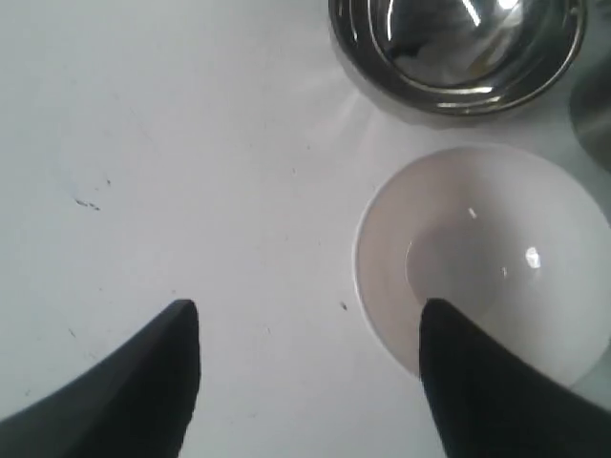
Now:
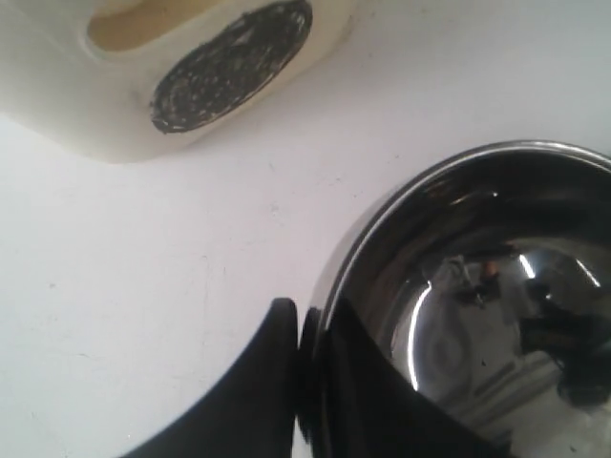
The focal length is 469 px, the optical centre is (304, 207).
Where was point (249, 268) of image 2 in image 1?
[304, 47]
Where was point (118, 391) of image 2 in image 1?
[206, 117]
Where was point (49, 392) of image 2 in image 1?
[159, 113]
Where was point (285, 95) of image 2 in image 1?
out of view
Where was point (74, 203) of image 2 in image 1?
out of view
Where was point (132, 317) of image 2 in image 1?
[219, 71]
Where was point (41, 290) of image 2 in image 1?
[158, 48]
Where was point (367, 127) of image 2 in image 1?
out of view
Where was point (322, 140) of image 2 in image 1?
out of view
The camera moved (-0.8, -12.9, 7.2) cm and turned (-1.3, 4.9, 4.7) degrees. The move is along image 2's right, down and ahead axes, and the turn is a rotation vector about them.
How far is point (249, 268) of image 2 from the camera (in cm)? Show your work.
In image 1: (304, 47)
Lens distortion: small
Corrected for the turn = (304, 47) rotated by (1.3, -4.9, -4.7) degrees = (250, 36)
Shift in y = 36 − 268 = -232 px
Pixels from centre = 36 − 207 = -171 px
Depth = (focal length × move down − pixels from centre × move ahead) / shift = (469 × (-12.9) − (-171) × 7.2) / (-232) = (-6050.1 − (-1231.2)) / (-232) = -4818.9 / (-232) = 20.8 cm
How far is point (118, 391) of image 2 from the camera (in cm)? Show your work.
In image 1: (206, 117)
Lens distortion: small
Corrected for the turn = (206, 117) rotated by (1.3, -4.9, -4.7) degrees = (155, 114)
Shift in y = 114 − 391 = -277 px
Pixels from centre = 114 − 207 = -93 px
Depth = (focal length × move down − pixels from centre × move ahead) / shift = (469 × (-12.9) − (-93) × 7.2) / (-277) = (-6050.1 − (-669.6)) / (-277) = -5380.5 / (-277) = 19.4 cm
